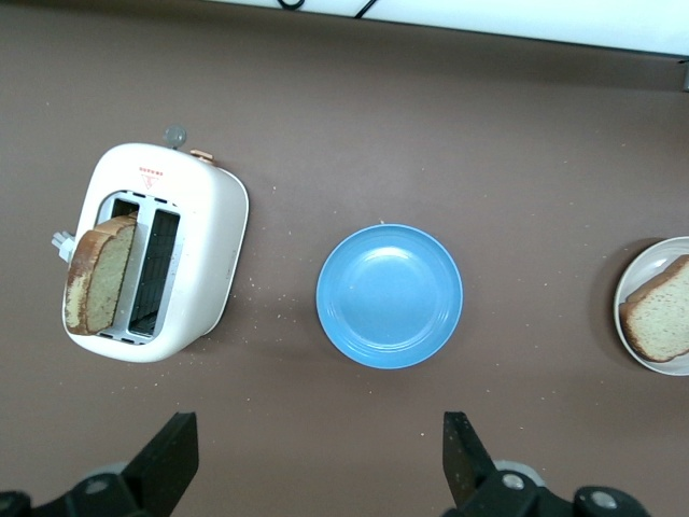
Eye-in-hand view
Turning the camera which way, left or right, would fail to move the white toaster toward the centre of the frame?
Right
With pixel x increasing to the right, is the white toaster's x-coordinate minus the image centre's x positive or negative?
Negative
